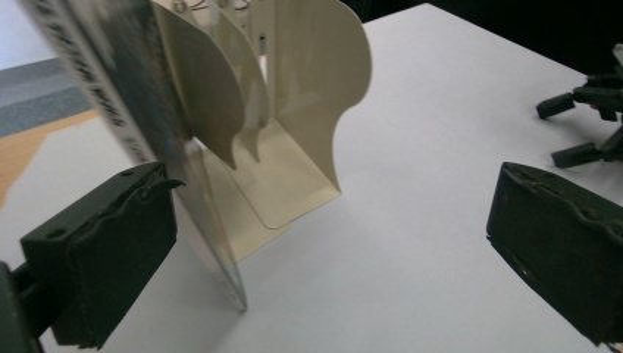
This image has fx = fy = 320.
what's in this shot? A wrist-camera view of cream metal bookends and a thin upright book-like item on a white surface, with dark gripper fingers at both sides.
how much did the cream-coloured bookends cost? can't tell from a photo
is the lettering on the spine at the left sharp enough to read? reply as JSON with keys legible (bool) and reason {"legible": false, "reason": "spine lettering is blurred"}
Depth reading at the book seen at [110, 94] in m? Just the number. 0.085
From this vantage point, how far off is the point seen at [309, 111] in m? Just the number. 0.319
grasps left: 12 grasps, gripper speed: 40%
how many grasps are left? 12 grasps
Which one is more in the foreground, point [385, 199] or point [207, 284]? point [207, 284]
